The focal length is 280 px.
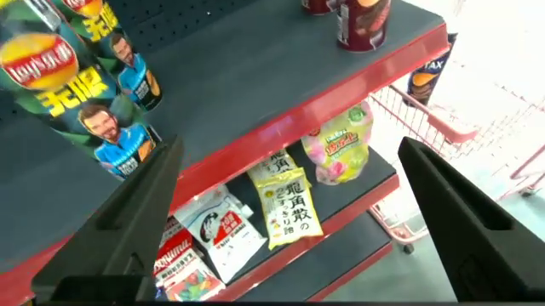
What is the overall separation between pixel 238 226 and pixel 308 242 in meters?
0.173

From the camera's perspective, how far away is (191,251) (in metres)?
0.649

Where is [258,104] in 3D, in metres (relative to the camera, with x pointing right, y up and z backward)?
(-0.017, 0.069, -0.350)

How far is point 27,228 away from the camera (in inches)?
12.62

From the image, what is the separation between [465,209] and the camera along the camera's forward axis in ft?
0.276

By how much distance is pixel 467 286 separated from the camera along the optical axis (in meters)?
0.083

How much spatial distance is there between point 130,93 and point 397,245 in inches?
42.01

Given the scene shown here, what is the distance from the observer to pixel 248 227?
67.1 cm

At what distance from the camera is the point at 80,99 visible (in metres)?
0.227

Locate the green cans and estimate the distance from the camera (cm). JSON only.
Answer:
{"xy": [94, 93], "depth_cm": 23.2}

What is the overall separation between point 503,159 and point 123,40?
146.2cm

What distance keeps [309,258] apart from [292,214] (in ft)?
1.358

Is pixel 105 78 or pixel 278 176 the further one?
pixel 278 176

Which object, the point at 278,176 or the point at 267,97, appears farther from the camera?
the point at 278,176

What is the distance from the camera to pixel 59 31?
0.192m

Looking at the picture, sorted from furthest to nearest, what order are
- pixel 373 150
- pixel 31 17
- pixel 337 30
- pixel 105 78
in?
pixel 373 150 → pixel 337 30 → pixel 105 78 → pixel 31 17

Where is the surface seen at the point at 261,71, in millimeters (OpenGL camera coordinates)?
(-14, 122, -390)

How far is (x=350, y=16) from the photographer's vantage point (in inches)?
13.53
